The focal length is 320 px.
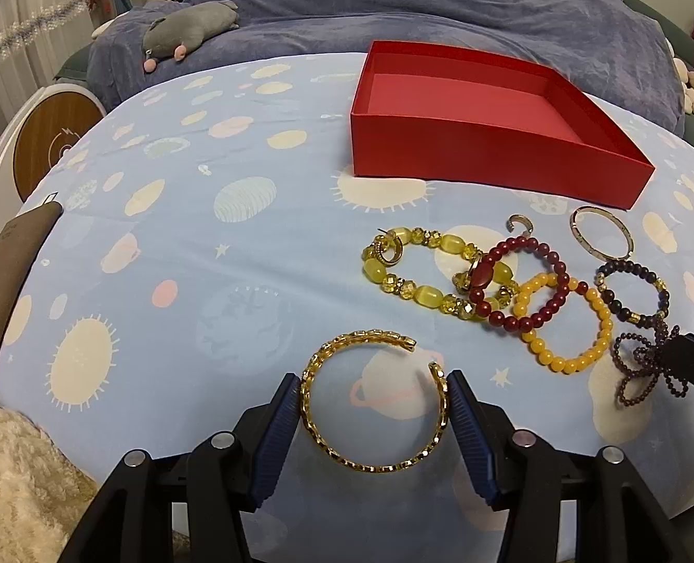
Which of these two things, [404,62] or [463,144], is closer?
[463,144]

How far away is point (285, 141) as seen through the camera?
25.4 cm

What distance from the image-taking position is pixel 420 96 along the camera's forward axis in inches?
11.76

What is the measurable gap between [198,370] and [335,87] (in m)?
0.334

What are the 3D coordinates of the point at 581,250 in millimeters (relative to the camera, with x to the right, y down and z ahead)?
(153, -22, 169)

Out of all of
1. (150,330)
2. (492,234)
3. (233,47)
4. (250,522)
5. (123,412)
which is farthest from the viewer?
(233,47)

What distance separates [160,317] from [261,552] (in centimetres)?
13.4

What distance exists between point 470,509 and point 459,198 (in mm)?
181

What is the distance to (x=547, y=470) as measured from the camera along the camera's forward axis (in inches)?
2.17

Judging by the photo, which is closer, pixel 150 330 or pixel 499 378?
pixel 499 378

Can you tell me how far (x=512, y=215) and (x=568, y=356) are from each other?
97 millimetres

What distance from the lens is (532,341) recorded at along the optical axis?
0.135m

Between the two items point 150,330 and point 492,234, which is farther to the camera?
point 492,234

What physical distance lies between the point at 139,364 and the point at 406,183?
20.1 centimetres

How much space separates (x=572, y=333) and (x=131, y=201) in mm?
340

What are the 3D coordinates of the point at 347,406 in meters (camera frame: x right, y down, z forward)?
(-0.001, 0.053, 0.129)

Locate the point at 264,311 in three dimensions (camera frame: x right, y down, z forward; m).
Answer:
(-0.042, 0.015, 0.159)

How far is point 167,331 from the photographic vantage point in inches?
6.14

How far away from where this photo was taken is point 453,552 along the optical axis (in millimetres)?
87

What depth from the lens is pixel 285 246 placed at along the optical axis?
0.183 meters

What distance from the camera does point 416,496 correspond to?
0.104m

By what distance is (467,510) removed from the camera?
98 mm

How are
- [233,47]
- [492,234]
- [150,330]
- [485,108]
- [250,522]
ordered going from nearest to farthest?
[250,522] → [150,330] → [492,234] → [485,108] → [233,47]
